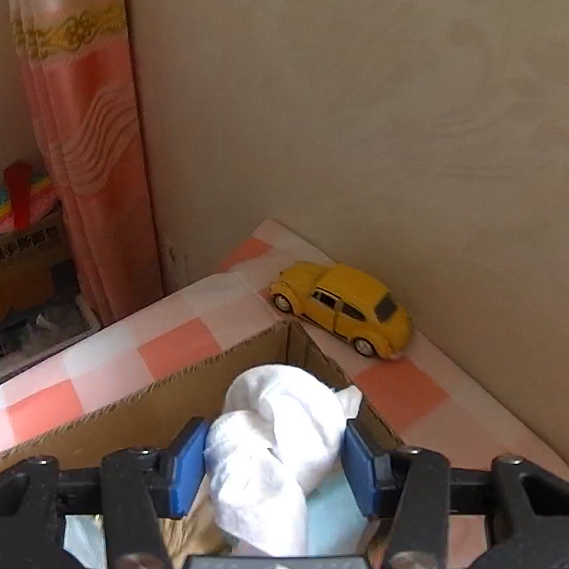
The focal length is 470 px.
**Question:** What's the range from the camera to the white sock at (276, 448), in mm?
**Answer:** 131 millimetres

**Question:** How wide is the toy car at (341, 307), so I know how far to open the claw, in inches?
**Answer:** 2.0 inches

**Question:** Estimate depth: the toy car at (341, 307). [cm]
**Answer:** 33.6 centimetres

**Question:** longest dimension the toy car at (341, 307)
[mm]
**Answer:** 112 millimetres

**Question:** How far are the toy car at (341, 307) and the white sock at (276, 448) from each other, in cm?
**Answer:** 21.5 centimetres

